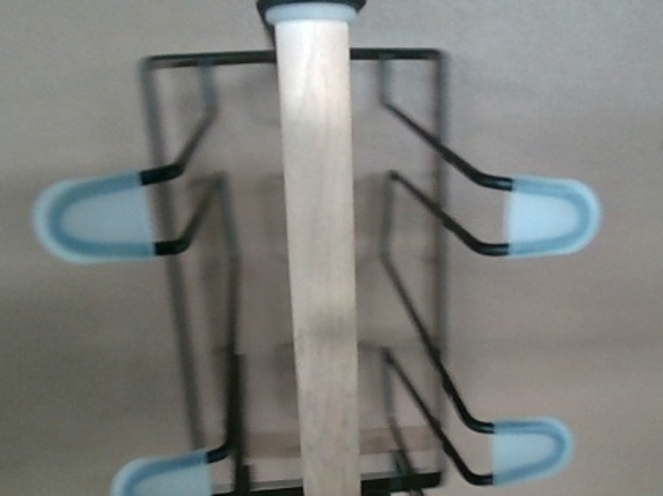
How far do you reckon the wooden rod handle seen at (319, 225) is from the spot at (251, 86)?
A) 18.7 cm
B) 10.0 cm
A)
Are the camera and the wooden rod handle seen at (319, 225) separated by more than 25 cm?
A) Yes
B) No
B)
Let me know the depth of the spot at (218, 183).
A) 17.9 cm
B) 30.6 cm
B)
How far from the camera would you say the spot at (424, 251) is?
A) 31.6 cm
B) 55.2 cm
A)
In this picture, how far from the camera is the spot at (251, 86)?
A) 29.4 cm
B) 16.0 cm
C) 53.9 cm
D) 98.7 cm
A)
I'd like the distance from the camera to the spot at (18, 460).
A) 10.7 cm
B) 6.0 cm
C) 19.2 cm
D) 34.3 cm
D)
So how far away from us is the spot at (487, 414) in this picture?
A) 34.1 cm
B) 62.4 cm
A)
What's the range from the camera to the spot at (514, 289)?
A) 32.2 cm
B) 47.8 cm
A)
